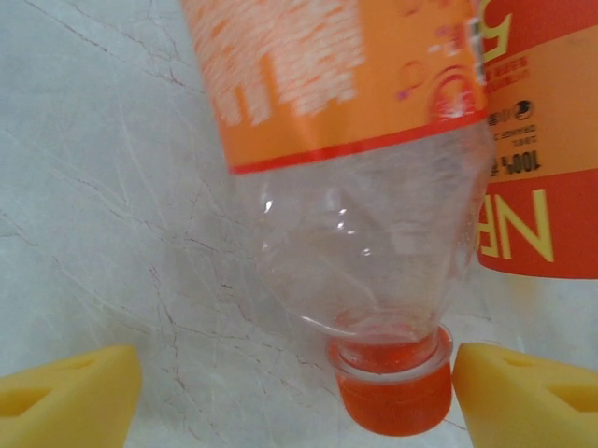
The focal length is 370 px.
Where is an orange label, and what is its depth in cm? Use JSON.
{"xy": [314, 79], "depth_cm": 6.2}
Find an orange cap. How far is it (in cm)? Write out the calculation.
Location: (407, 405)
Edge pixels: (340, 392), (450, 378)
Apparent size = sqrt((450 - 340)**2 + (392 - 378)**2) = 111 px
Physical size ~ 2.7 cm
Depth = focal length * physical size / apparent size = 370 * 2.7 / 111 = 9.0 cm
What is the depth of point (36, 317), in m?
0.097
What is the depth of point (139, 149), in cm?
10.4
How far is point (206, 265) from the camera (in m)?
0.106
